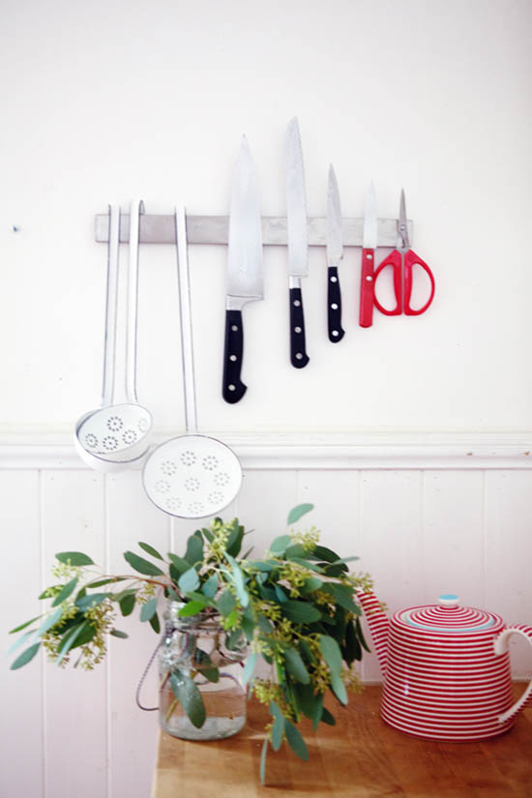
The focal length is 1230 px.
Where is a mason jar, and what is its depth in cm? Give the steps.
Location: (206, 672)
Edge pixels: (181, 603), (210, 739)
Span in pixels = sqrt((210 - 181)^2 + (739 - 603)^2) = 139 px
Physical span ≈ 15.9 cm
Depth = focal length * physical span / span in pixels = 1230 * 15.9 / 139 = 140.7 cm
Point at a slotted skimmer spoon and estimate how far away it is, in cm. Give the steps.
Location: (192, 455)
Edge pixels: (180, 208), (194, 516)
Span in pixels = sqrt((194 - 180)^2 + (516 - 208)^2) = 308 px
Physical span ≈ 38.5 cm
Depth = focal length * physical span / span in pixels = 1230 * 38.5 / 308 = 153.8 cm
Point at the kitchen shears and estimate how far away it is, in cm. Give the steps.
Location: (403, 271)
Edge pixels: (402, 190), (405, 314)
Span in pixels = sqrt((405 - 402)^2 + (314 - 190)^2) = 124 px
Physical span ≈ 16.2 cm
Depth = focal length * physical span / span in pixels = 1230 * 16.2 / 124 = 160.7 cm
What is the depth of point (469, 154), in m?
1.623
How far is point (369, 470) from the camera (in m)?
1.599
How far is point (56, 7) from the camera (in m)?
1.584
